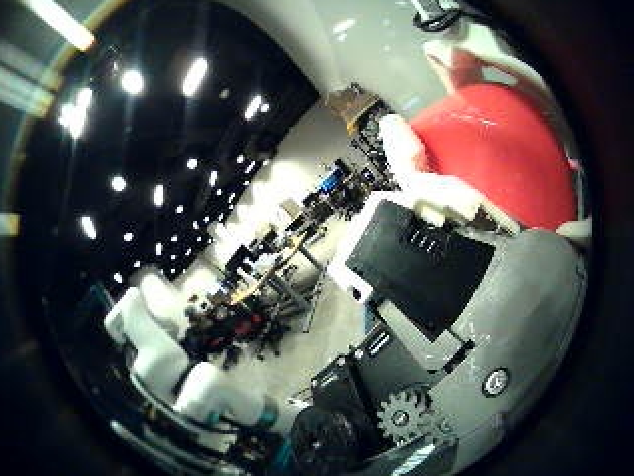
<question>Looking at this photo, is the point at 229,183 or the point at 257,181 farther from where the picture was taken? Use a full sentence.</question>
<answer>Looking at the point at 229,183 and the point at 257,181, the one further back is the point at 257,181.</answer>
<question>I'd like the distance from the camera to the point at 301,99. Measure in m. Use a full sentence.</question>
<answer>The depth of the point at 301,99 is 3.92 metres.</answer>
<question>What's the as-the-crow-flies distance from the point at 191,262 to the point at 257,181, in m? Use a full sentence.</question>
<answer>The real-world distance between the point at 191,262 and the point at 257,181 is approximately 5.09 metres.</answer>
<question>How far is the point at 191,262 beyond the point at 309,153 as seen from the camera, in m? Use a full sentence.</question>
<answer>The distance from the camera to the point at 191,262 exceeds that to the point at 309,153 by 0.90 metres.</answer>
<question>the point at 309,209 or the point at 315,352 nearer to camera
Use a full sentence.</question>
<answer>Between the point at 309,209 and the point at 315,352, the lens is nearest to the point at 315,352.</answer>
